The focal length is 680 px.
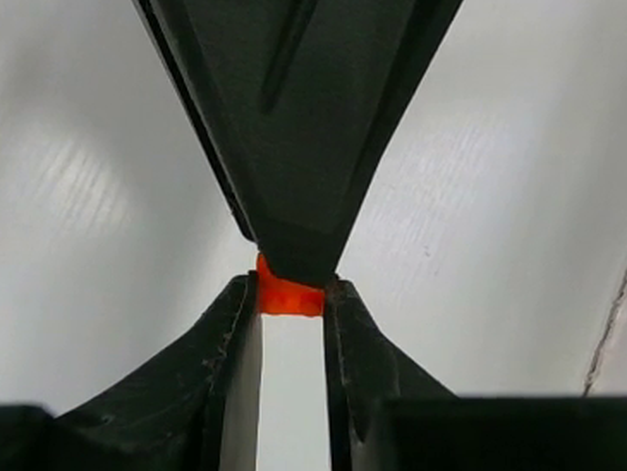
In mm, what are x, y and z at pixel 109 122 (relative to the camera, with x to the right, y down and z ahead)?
(-93, -51, 306)

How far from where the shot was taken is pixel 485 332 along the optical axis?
1.195ft

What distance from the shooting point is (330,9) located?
11.3 centimetres

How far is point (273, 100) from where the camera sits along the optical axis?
0.375ft

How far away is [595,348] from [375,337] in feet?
1.052

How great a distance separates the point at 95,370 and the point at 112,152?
3.88 inches

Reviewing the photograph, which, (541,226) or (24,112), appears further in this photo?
(541,226)

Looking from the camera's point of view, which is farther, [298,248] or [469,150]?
[469,150]

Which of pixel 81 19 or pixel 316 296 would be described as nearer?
pixel 316 296

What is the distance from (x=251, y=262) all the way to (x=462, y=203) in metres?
0.119

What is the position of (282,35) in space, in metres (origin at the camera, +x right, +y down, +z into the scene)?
(-0.005, -0.034, 0.112)

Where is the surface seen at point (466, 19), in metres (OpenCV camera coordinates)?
(0.083, -0.117, 0.360)

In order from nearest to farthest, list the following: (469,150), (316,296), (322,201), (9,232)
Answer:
1. (322,201)
2. (316,296)
3. (9,232)
4. (469,150)

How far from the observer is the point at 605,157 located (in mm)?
387

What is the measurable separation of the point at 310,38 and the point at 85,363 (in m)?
0.234

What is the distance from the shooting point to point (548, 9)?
14.81 inches

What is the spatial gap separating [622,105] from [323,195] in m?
0.333

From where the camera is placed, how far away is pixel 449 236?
0.357m

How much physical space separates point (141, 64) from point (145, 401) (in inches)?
10.03

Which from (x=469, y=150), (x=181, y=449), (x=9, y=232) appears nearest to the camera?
(x=181, y=449)

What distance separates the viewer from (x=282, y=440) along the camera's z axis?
331 millimetres

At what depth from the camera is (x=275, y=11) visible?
0.111m

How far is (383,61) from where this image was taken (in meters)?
0.118
